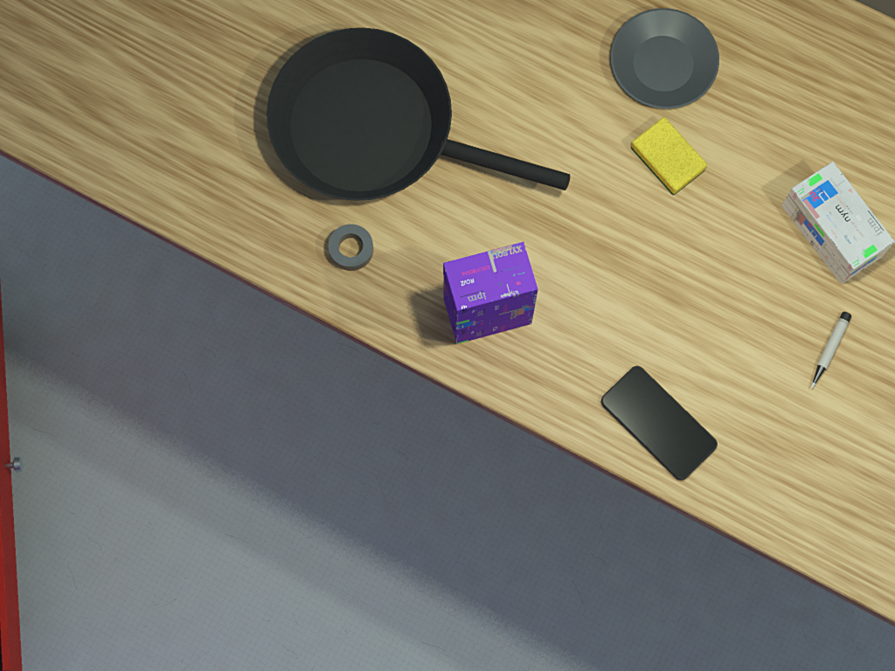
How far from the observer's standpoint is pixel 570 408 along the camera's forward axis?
6.897 feet

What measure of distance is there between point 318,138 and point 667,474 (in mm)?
630

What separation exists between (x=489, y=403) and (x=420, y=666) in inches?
36.52

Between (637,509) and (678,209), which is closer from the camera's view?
(678,209)

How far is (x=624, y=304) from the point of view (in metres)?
2.136

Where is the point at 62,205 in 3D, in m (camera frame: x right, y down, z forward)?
(-0.716, -0.241, 3.098)

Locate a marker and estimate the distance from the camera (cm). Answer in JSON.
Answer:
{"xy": [831, 345], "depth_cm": 210.8}

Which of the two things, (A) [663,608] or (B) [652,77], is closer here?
(B) [652,77]

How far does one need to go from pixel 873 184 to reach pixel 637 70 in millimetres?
343

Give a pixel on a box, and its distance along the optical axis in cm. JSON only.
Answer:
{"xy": [489, 292], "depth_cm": 197.1}

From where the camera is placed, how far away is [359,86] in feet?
7.241

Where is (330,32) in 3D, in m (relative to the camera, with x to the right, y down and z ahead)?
(-0.153, -0.397, 2.182)

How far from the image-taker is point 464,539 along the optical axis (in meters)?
2.942

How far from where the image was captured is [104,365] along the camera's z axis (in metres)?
3.022

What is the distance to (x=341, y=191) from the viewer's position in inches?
84.87

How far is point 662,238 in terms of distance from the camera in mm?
2158

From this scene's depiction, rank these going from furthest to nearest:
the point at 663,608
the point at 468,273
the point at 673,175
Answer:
1. the point at 663,608
2. the point at 673,175
3. the point at 468,273

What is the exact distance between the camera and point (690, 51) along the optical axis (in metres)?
2.218

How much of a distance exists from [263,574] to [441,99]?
1096 mm
